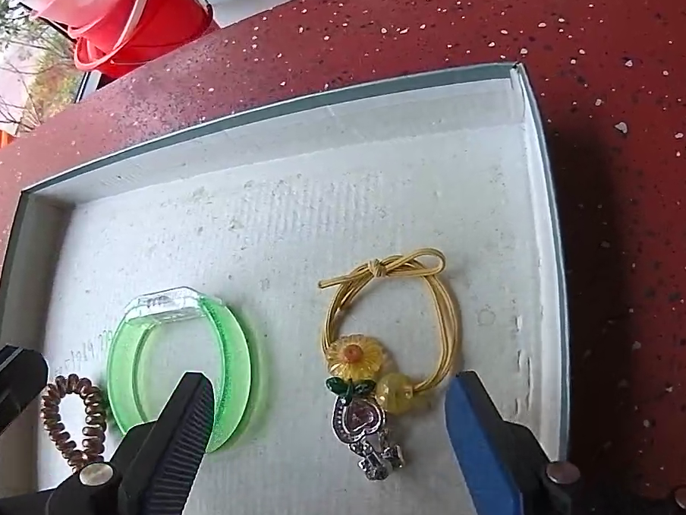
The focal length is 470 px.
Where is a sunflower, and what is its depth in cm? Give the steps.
Pixel: (354, 357)
Edges: (326, 358), (385, 358)
Size in the image = 385 - 326 = 59 px
Real size ≈ 2.0 cm
Distance = focal length * real size / size in the image = 470 * 2.0 / 59 = 15.9 cm
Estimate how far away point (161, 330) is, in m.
0.206
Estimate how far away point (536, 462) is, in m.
0.082
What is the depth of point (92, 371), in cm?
22.1
